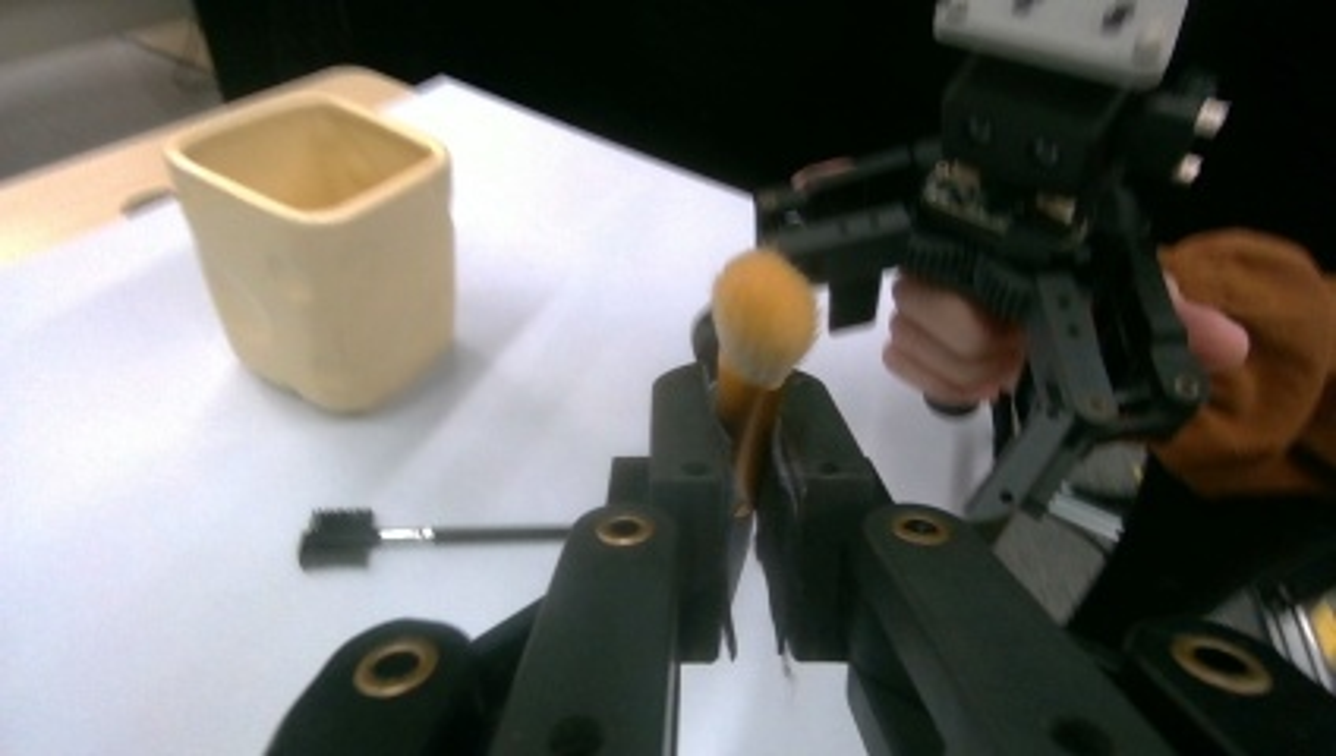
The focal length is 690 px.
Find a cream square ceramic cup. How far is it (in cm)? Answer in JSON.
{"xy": [313, 184], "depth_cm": 31.7}
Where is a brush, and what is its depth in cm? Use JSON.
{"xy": [341, 537], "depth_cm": 27.0}
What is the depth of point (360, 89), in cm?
58.1
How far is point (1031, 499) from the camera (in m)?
0.16
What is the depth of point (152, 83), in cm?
158.3
